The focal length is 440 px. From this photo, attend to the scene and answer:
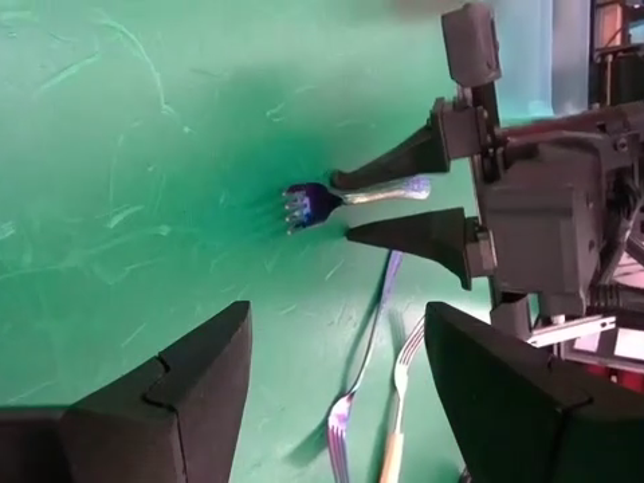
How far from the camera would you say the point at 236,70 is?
201mm

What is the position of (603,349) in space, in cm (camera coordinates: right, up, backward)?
(225.3, -86.9, -357.5)

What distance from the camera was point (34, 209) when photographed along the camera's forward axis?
136mm

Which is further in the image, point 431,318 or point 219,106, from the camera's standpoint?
point 219,106

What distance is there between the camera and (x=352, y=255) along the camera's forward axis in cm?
28.5

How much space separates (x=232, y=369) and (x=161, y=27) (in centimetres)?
14.6

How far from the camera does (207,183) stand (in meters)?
0.190

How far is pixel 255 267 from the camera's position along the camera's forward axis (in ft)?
0.709

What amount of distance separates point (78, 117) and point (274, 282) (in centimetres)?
12.0

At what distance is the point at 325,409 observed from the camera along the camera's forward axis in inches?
10.58

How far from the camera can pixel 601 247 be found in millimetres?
196

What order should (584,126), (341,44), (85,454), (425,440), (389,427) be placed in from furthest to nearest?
(425,440)
(389,427)
(341,44)
(584,126)
(85,454)

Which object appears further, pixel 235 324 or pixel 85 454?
pixel 235 324

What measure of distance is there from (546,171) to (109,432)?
193 mm

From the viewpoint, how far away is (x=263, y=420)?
0.738 feet

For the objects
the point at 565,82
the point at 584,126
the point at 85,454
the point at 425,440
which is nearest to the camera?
the point at 85,454

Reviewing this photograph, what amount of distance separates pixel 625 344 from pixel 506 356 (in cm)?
415.2

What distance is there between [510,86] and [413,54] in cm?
16.2

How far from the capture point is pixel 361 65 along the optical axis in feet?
0.928

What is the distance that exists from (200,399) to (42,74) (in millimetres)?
127

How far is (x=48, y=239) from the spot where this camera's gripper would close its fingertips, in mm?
103

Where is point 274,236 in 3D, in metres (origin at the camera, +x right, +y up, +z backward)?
(-0.025, 0.002, -0.226)

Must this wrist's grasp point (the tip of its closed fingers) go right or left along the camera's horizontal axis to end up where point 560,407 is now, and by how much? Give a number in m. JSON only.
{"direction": "right", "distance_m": 0.028}

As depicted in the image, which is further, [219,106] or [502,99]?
[502,99]

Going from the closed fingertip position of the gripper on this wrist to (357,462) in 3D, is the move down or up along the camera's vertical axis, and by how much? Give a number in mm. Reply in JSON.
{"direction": "down", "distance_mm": 133}

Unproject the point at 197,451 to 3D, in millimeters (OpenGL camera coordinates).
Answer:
(-20, -33, -67)

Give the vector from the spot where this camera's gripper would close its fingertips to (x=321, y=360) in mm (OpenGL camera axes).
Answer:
(-5, -52, -153)
